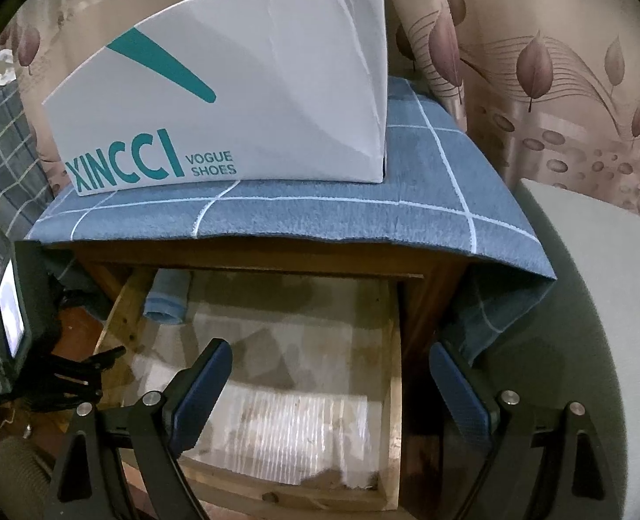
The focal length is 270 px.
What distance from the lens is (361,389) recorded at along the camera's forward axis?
10.90 inches

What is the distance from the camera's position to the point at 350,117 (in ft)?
0.372

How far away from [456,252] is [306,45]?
0.111m

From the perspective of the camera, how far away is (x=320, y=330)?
1.088 ft

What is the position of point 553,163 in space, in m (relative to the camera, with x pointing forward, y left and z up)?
(0.282, -0.360, 0.155)

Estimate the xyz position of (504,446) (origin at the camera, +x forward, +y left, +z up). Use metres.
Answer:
(0.044, -0.046, -0.047)

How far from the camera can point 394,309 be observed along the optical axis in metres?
0.268

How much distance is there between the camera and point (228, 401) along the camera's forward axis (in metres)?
0.276

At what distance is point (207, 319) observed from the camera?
35.2 cm

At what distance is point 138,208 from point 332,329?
260mm

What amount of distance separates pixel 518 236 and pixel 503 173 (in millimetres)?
345

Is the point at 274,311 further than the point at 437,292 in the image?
Yes

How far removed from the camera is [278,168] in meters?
0.141

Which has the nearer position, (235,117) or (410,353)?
(235,117)

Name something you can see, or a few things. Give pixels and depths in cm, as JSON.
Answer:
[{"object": "drawer", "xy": [394, 355], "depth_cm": 23.8}]

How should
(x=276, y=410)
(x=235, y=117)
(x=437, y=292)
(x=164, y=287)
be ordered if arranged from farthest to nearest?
(x=164, y=287), (x=276, y=410), (x=437, y=292), (x=235, y=117)

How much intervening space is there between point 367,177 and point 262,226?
62 millimetres

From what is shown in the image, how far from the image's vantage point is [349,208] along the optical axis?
0.117 m
